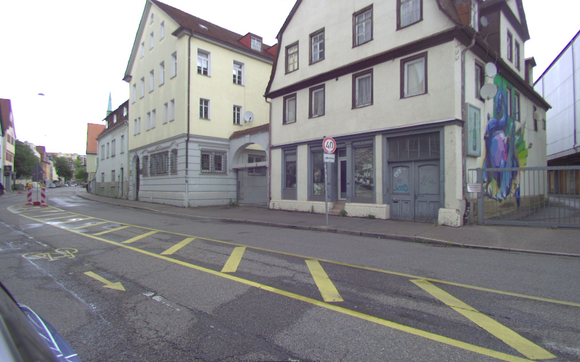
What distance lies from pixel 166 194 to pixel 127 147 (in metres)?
10.6

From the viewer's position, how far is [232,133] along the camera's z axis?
2114 centimetres

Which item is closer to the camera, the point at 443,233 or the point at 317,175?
the point at 443,233

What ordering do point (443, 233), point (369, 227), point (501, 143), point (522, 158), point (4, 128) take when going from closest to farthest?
1. point (443, 233)
2. point (369, 227)
3. point (501, 143)
4. point (522, 158)
5. point (4, 128)

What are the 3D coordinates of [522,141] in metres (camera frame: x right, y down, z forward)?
(12.69, -1.98, 16.17)

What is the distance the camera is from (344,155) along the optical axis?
48.2 ft

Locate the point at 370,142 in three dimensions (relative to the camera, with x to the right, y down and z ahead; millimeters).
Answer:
(3690, -1578, 13110)

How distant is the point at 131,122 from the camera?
2700cm

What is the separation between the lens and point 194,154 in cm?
1941

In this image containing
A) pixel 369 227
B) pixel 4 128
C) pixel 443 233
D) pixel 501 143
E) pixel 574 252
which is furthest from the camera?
pixel 4 128

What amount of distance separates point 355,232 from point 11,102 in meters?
61.6

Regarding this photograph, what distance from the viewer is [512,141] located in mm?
14874

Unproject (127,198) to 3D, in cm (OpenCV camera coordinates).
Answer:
(-1465, 168, 2797)

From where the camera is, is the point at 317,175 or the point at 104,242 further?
the point at 317,175

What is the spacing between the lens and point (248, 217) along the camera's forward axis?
45.3 feet

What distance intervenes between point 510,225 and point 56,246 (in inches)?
546

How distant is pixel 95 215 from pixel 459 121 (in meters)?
17.0

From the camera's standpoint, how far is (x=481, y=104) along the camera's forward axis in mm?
12142

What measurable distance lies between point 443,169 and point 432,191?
0.92m

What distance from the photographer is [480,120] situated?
11494mm

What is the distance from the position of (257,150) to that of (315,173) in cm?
821

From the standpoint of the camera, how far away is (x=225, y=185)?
20.9 m

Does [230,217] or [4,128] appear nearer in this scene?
[230,217]
